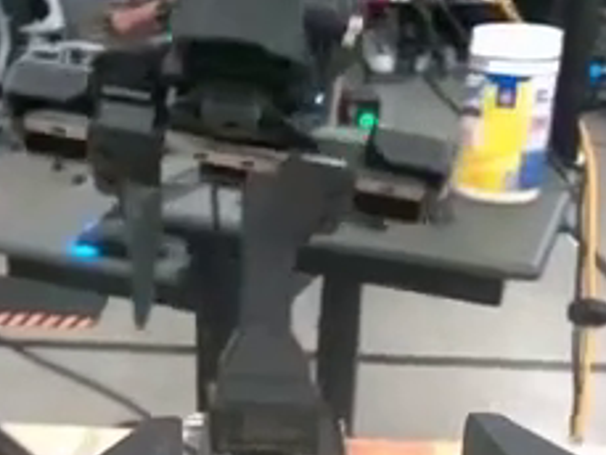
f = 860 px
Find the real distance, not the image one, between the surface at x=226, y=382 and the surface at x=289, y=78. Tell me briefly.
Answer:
Around 0.32 metres.
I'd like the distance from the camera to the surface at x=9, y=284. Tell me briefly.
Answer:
Depth: 3.43 metres.
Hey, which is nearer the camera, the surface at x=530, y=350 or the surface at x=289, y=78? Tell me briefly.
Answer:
The surface at x=289, y=78 is nearer.
